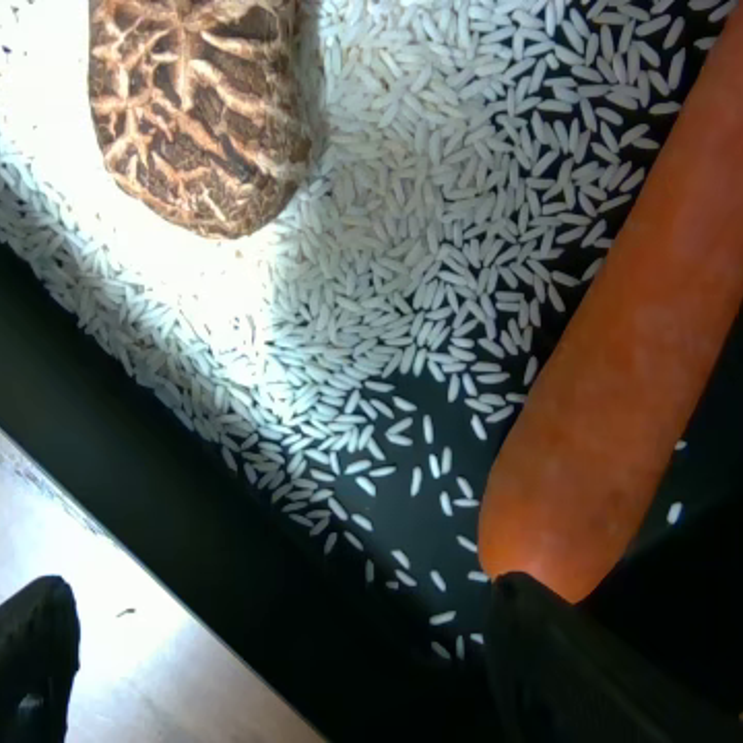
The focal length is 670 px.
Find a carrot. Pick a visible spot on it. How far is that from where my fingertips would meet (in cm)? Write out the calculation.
Where the fingertips would meet: pixel (275, 610), depth ≈ 9.5 cm
Carrot: pixel (599, 426), depth ≈ 12.8 cm
Forward = object depth - fingertip depth = 12.8 - 9.5 = 3.3 cm
Right of the fingertips ≈ 6.2 cm
Down from the fingertips ≈ -2.4 cm
Total distance = √(forward² + right² + down²) = √(3.3² + 6.2² + (-2.4)²) = 7.4 cm
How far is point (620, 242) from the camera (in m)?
0.131
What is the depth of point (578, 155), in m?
0.139
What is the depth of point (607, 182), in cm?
14.0
